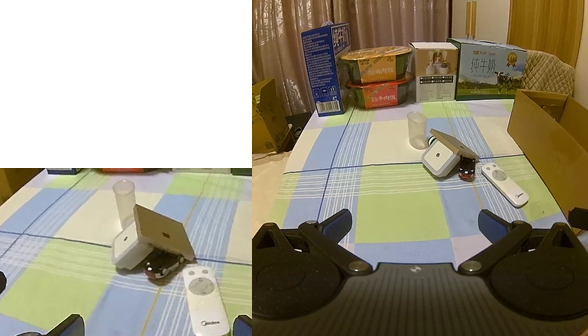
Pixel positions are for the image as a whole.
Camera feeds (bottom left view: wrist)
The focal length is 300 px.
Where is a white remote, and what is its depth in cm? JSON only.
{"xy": [206, 309], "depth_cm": 33.6}
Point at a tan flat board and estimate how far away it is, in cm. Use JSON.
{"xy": [164, 231], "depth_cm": 43.0}
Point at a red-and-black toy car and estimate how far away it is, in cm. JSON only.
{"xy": [164, 267], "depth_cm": 39.2}
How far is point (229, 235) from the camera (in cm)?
46.5
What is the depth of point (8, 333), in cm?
33.7
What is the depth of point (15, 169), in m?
1.23
